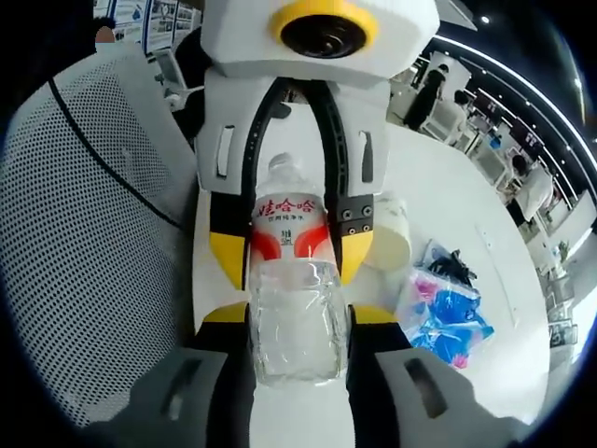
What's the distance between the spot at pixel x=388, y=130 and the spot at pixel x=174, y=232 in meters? 0.611
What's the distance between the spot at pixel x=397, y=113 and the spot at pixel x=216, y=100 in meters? 4.513
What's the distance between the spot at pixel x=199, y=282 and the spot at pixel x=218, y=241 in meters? 0.098
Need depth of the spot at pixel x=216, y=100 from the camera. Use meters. 0.072
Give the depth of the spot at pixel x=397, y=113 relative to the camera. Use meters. 3.399
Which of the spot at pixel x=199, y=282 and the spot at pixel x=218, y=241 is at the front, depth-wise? spot at pixel x=218, y=241
